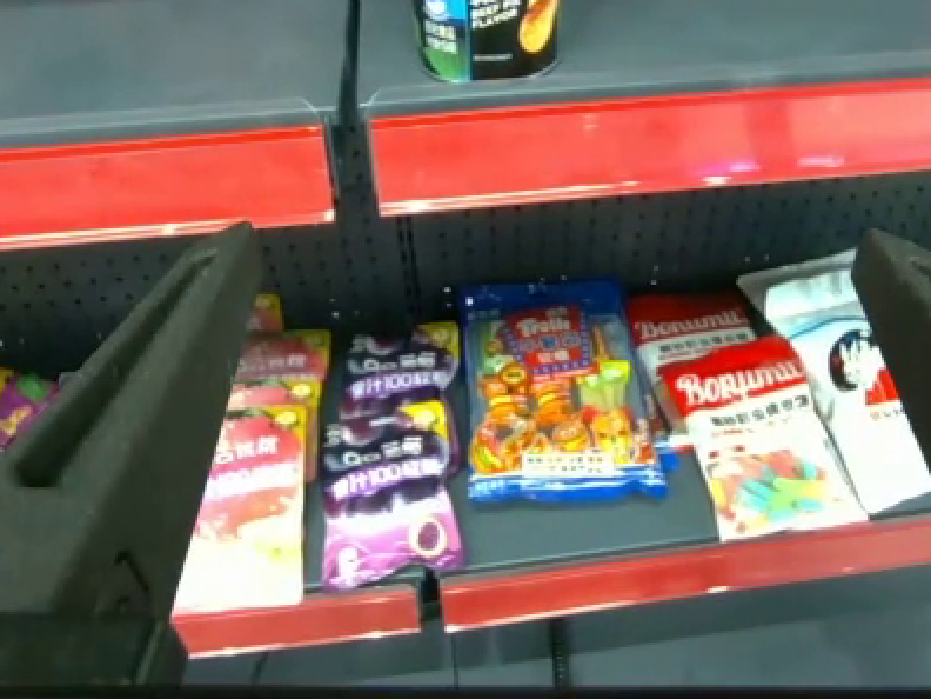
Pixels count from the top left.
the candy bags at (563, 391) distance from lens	0.681 m.
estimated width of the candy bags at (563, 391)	0.151 m.
